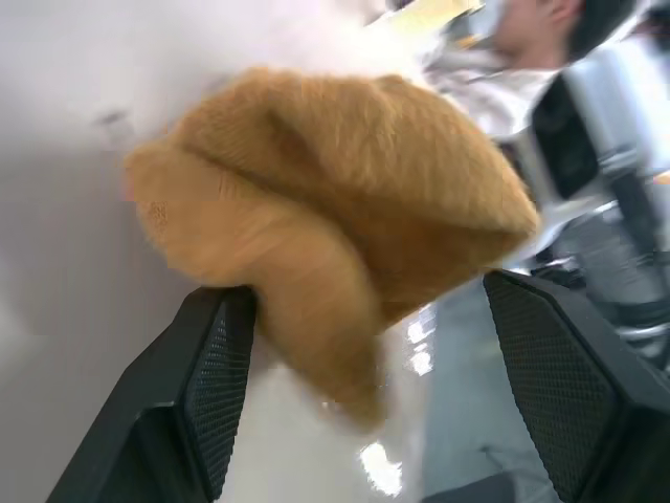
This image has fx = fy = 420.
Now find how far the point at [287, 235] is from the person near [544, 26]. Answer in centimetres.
Looks like 94.4 cm.
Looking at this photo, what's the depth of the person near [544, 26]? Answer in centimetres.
80.3 cm, roughly.
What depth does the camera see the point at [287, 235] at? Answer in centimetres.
I'd estimate 8.2 cm.
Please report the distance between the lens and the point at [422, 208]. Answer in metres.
Somewhere near 0.083 m.
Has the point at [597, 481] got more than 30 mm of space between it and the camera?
yep
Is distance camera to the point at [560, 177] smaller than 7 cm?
nope
